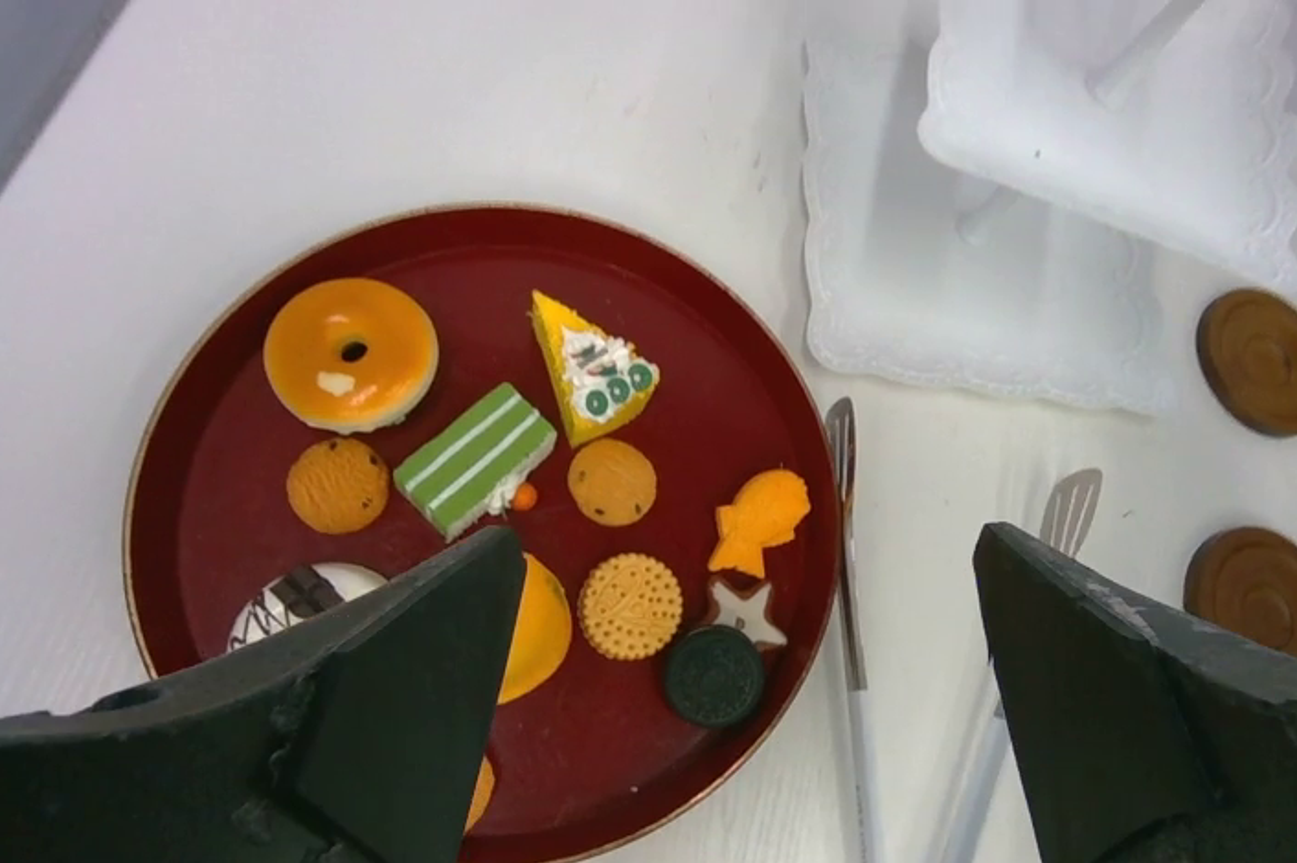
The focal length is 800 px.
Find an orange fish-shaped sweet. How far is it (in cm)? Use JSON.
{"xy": [759, 518], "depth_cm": 39.1}
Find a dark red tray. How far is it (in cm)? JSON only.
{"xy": [607, 766], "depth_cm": 35.0}
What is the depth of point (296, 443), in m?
0.353
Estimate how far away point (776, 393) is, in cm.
42.6
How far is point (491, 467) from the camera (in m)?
0.348
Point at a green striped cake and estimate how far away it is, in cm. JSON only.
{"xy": [462, 476], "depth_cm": 34.3}
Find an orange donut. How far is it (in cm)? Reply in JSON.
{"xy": [353, 338], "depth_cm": 34.7}
